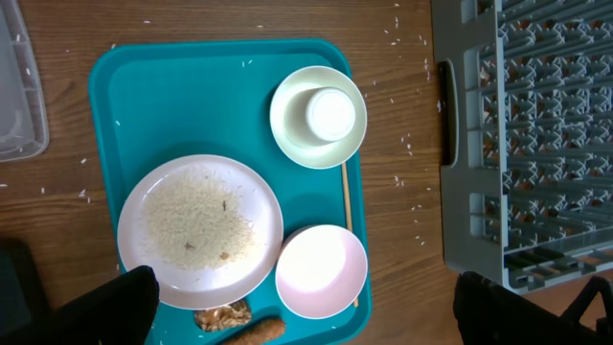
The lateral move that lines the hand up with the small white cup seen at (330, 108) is 2.4cm to the right.
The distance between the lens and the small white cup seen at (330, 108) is 32.6cm.
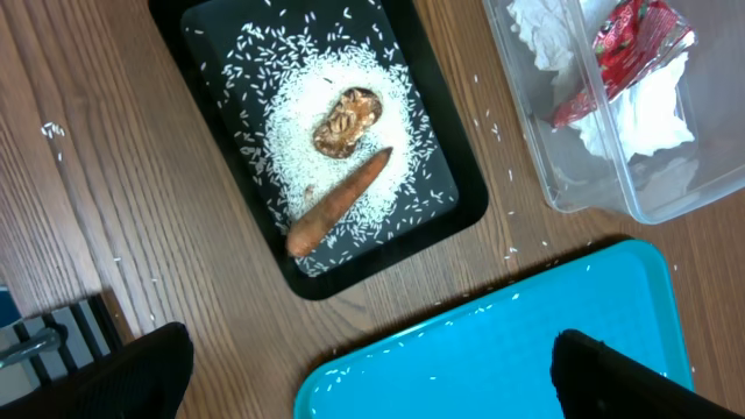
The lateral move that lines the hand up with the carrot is 4.6cm to the left.
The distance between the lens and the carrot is 31.3cm.
